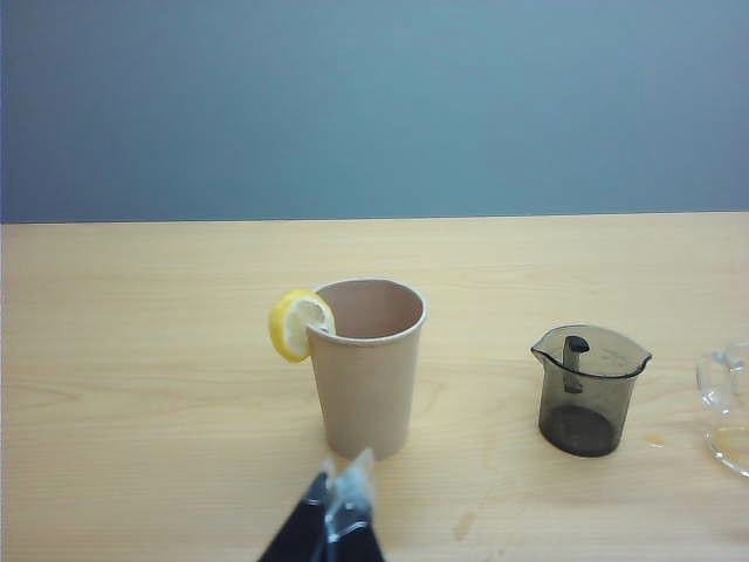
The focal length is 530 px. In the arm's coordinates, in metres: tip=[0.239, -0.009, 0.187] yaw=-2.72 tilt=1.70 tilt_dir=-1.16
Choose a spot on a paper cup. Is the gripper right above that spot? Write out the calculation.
Paper cup: at (369, 375)
Where the gripper would land: below the picture
Gap right in the picture ≈ -0.004 m
Gap up in the picture ≈ 0.172 m
Picture right, in the arm's axes = (cos(yaw), sin(yaw)) = (cos(-2.72), sin(-2.72)) = (-0.912, -0.409)
Picture up, in the arm's axes = (-sin(yaw), cos(yaw)) = (0.409, -0.912)
Move = gap right × picture right + gap up × picture up = -0.004 × (-0.912, -0.409) + 0.172 × (0.409, -0.912) = (0.074, -0.155) m
Goal = tip + move = (0.239, -0.009) + (0.074, -0.155) = (0.313, -0.164) m
Distance to move = √(0.074² + (-0.155)²) = 0.172 m
Lined up (within 0.02 m)? 0.172 ≥ 0.02, so no
